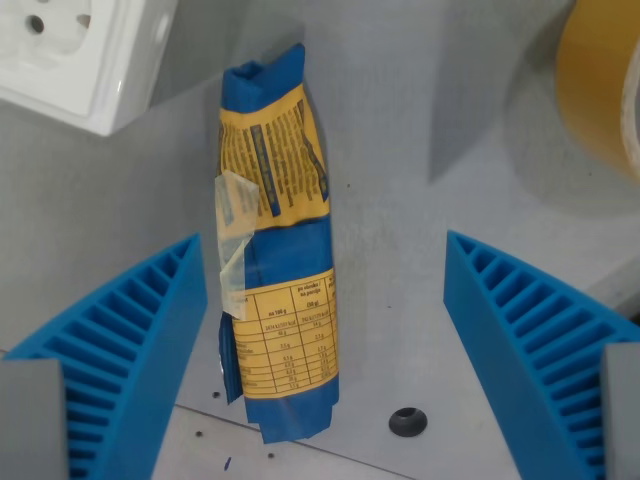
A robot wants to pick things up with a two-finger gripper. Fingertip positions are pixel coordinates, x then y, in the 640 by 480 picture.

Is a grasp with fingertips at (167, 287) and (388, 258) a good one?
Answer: Yes

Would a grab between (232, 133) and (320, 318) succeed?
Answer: No

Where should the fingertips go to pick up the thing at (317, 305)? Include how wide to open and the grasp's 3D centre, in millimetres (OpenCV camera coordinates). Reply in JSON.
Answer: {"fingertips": [[198, 254], [361, 247]], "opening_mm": 64, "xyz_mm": [-17, 2, 239]}

